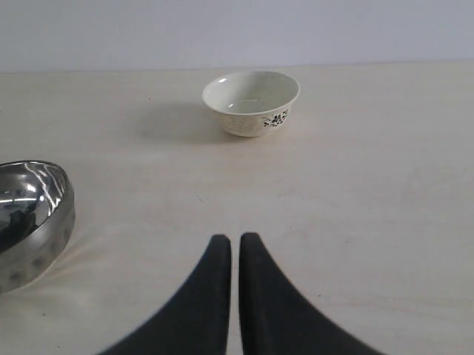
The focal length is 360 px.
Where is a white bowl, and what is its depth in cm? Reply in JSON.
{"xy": [250, 101], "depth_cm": 52.6}
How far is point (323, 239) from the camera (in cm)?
33.5
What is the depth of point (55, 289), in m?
0.32
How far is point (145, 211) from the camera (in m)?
0.39
